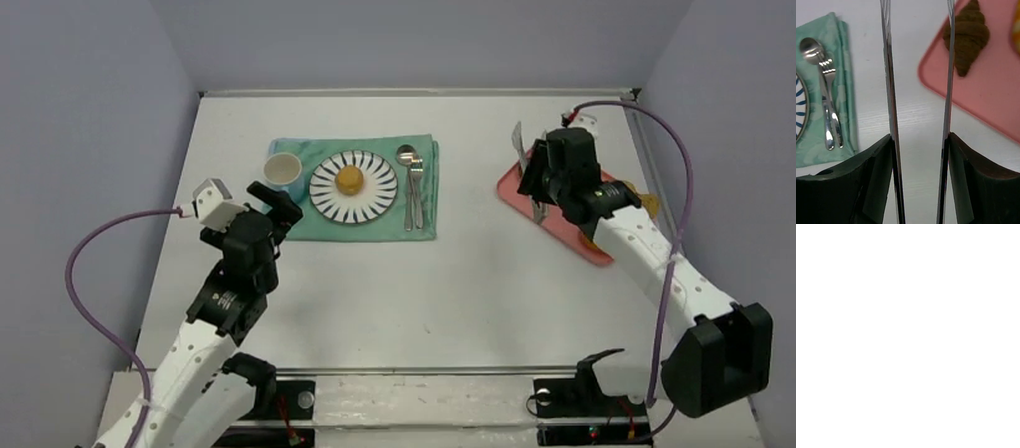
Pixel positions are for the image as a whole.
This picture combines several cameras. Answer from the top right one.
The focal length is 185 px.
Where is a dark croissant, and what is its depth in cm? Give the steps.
Pixel: (968, 38)
Edge pixels: (955, 38), (989, 38)
Span in pixels = 989 - 955 = 34 px
Physical span ~ 5.1 cm
Depth = focal length * physical span / span in pixels = 185 * 5.1 / 34 = 27.7 cm
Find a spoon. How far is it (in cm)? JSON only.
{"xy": [810, 47], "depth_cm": 35.0}
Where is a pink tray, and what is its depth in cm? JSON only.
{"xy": [1001, 107], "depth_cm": 29.1}
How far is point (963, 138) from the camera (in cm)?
30.7
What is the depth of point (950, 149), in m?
0.129
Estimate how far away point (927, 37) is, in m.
0.321
